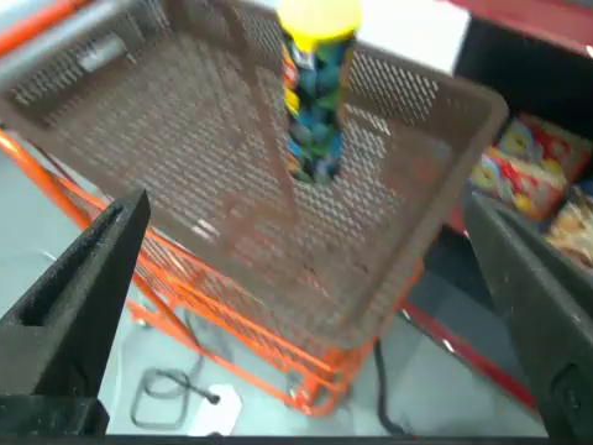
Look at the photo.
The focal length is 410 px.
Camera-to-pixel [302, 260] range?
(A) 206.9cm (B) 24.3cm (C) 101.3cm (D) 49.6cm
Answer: (D)
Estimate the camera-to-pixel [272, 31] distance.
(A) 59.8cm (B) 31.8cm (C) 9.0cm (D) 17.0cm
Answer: (A)
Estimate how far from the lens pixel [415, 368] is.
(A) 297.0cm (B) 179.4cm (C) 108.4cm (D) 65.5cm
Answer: (C)
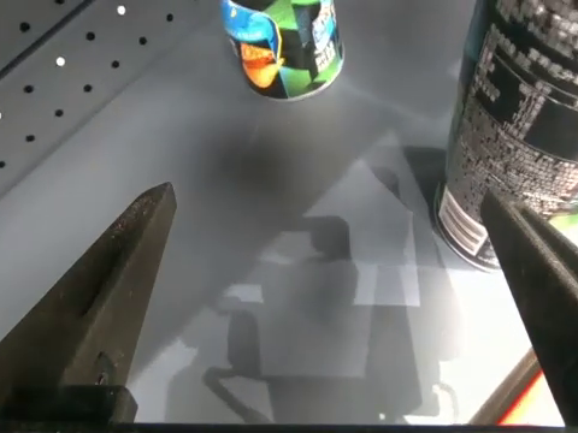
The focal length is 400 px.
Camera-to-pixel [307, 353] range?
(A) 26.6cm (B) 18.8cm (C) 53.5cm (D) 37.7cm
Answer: (B)
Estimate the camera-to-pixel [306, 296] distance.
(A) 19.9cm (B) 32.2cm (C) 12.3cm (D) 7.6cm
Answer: (A)
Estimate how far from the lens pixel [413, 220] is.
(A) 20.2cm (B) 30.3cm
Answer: (A)
